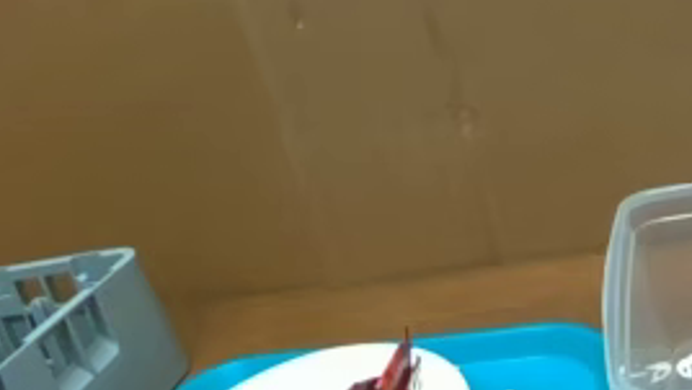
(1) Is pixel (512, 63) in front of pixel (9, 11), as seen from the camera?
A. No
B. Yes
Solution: B. Yes
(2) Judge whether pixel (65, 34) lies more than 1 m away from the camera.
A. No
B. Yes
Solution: A. No
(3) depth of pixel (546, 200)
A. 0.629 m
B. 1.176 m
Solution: A. 0.629 m
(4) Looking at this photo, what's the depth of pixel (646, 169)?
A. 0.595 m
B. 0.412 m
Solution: A. 0.595 m
